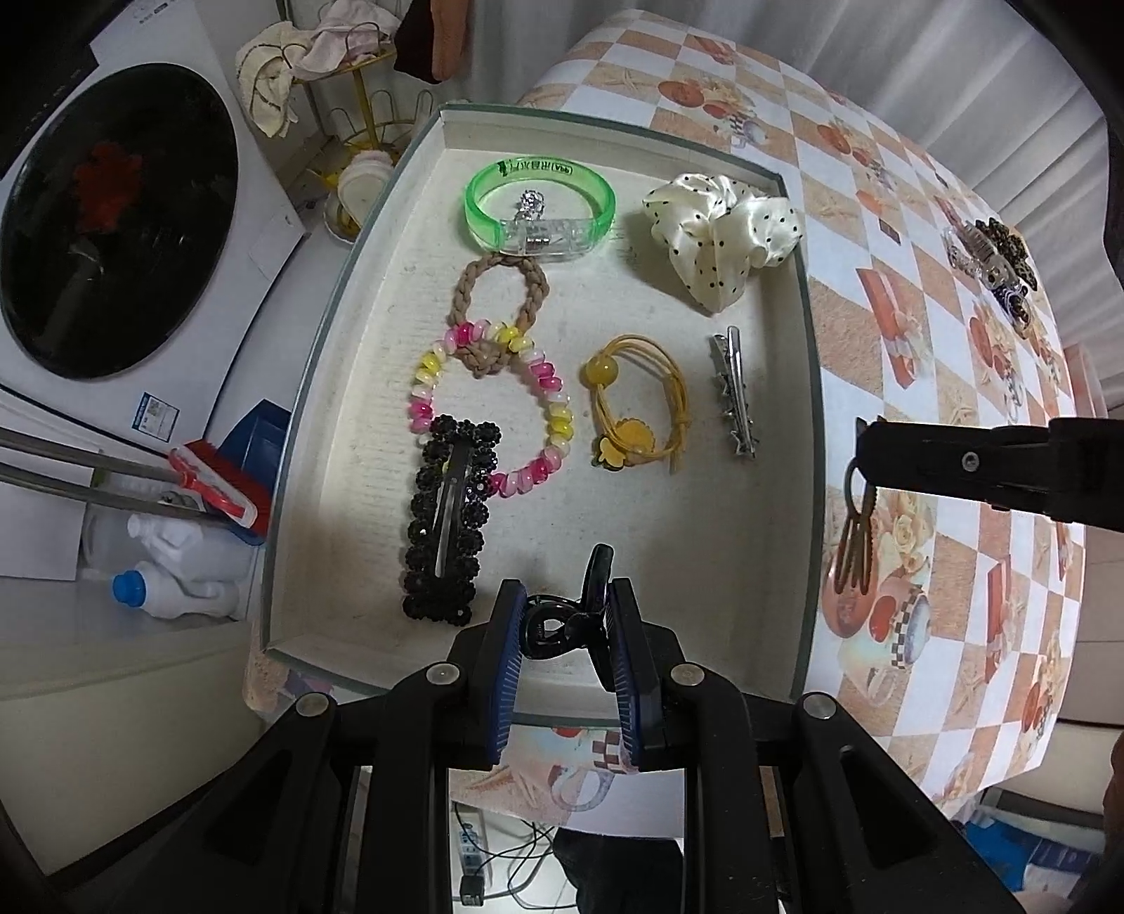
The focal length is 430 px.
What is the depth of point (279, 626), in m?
0.133
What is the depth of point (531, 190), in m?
0.202
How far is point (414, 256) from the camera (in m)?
0.191
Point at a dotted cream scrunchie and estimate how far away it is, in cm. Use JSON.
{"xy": [720, 230], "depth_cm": 16.1}
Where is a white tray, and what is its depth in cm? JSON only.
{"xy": [716, 544], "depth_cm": 18.3}
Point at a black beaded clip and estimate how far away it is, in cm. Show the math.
Location: (458, 458)
Opposite edges: (411, 513), (483, 525)
Apparent size = sqrt((483 - 411)**2 + (525 - 513)**2) = 73 px
Actual size ~ 2.8 cm
Depth = focal length * actual size / apparent size = 430 * 2.8 / 73 = 16.5 cm
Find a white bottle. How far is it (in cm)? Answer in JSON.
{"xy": [216, 595], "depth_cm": 58.5}
